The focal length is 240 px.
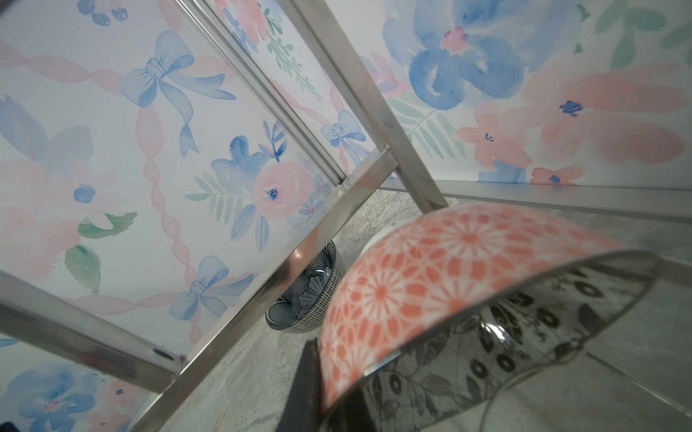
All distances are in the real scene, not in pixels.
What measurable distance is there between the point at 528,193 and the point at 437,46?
15.7cm

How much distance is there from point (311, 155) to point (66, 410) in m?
0.681

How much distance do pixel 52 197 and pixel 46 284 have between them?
0.477 ft

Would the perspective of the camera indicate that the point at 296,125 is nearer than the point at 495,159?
No

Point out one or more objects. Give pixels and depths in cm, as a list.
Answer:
- tilted bowl [431, 269]: 5.7 cm

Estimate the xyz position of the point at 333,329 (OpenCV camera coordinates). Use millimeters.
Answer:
(2, 31, 71)

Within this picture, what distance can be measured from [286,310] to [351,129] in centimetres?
29.7

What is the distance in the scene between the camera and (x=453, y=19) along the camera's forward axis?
0.636 ft

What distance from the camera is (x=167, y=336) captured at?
0.519 meters

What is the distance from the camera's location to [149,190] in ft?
1.532

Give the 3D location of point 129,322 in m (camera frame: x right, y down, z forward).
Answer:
(-0.395, 0.201, 0.485)

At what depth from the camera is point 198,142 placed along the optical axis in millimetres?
493

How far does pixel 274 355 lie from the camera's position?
32.5 centimetres

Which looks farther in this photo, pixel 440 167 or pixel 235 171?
pixel 235 171

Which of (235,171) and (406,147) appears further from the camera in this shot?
(235,171)

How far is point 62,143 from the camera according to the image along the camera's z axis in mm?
405

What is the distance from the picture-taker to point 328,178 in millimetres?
619

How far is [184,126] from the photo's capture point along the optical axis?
0.479 metres
